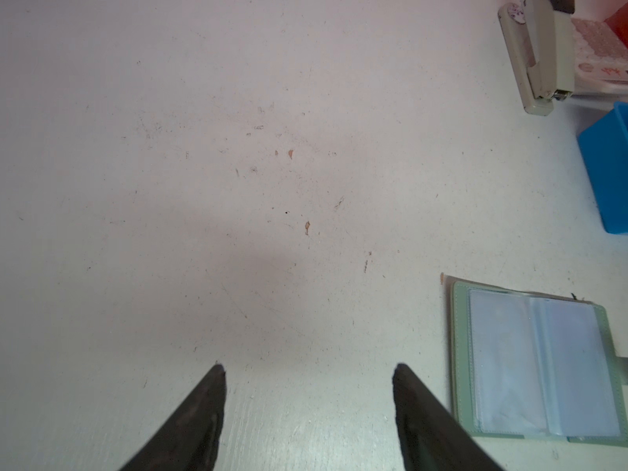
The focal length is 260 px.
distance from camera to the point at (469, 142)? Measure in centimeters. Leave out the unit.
27.2
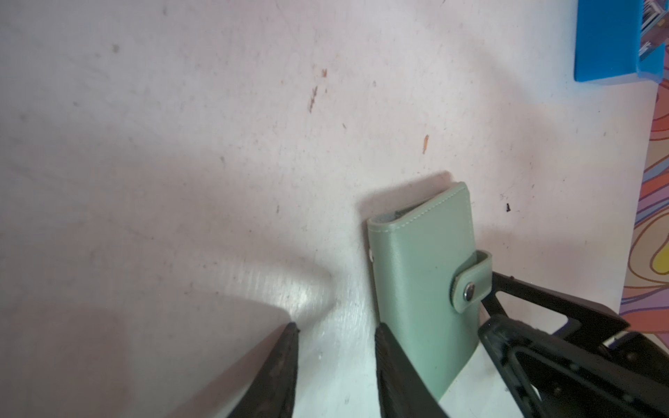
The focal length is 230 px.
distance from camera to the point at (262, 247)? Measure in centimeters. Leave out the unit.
8.7
